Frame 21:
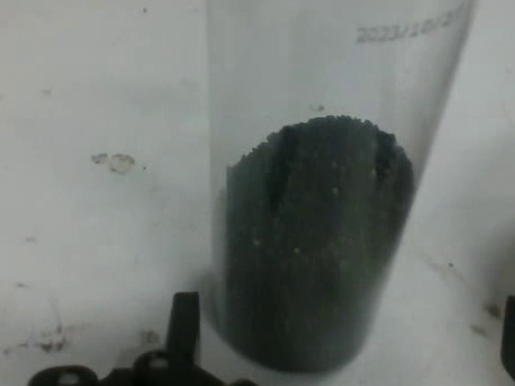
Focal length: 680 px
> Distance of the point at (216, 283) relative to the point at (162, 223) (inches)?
1.7 inches
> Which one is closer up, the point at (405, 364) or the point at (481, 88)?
the point at (405, 364)
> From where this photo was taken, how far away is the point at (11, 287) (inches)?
10.5 inches
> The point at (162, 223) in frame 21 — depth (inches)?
11.5 inches
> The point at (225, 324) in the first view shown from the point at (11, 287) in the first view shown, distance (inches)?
3.4 inches
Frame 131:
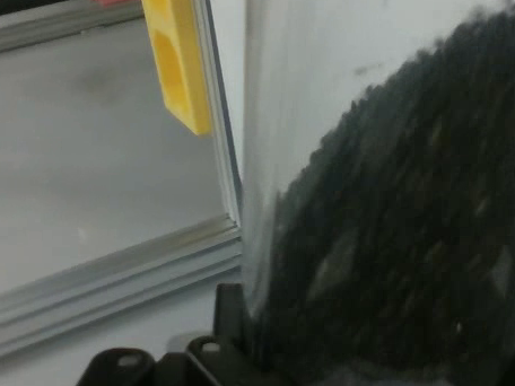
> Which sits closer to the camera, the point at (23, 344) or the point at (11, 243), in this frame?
the point at (23, 344)
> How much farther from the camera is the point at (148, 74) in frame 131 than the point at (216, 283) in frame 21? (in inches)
63.0 inches
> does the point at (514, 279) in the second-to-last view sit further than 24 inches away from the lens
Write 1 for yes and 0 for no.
0
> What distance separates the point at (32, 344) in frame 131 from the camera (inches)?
35.5 inches
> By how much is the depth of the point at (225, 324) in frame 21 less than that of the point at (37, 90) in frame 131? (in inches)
63.3 inches
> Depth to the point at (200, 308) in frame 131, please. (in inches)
37.0 inches
